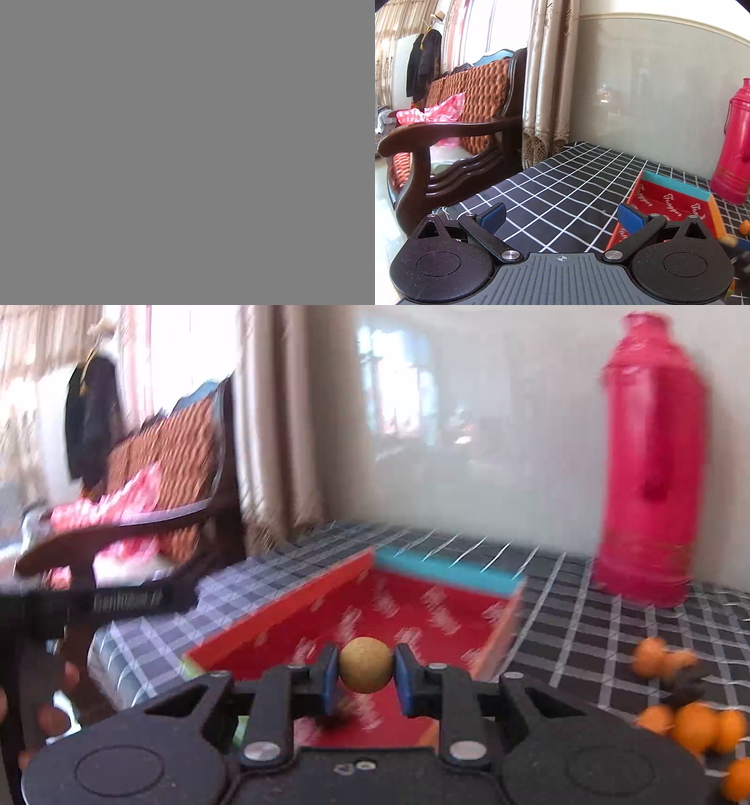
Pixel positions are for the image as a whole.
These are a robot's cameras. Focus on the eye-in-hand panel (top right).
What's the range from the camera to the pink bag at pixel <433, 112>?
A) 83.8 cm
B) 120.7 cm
A) 83.8 cm
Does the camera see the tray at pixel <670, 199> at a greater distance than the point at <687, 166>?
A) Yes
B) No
B) No
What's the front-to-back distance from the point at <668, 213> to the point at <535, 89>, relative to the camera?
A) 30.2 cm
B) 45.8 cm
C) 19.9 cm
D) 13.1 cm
A) 30.2 cm
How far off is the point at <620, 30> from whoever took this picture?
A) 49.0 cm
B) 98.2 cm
A) 49.0 cm
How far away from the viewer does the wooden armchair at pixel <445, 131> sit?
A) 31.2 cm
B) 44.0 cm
B) 44.0 cm
